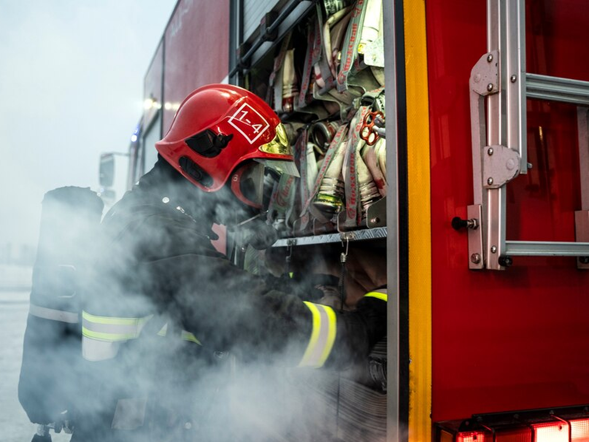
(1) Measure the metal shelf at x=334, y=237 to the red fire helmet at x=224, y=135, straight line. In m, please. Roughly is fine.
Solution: About 0.39 m apart.
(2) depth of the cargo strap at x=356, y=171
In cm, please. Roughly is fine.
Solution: Roughly 196 cm.
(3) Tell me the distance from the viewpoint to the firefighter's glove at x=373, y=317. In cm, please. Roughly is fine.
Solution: Around 155 cm.
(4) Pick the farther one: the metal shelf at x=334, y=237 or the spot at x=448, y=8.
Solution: The metal shelf at x=334, y=237 is farther.
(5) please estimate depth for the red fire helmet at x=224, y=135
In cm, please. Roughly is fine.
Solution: 180 cm, roughly.
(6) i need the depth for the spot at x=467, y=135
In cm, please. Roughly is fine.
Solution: 137 cm, roughly.
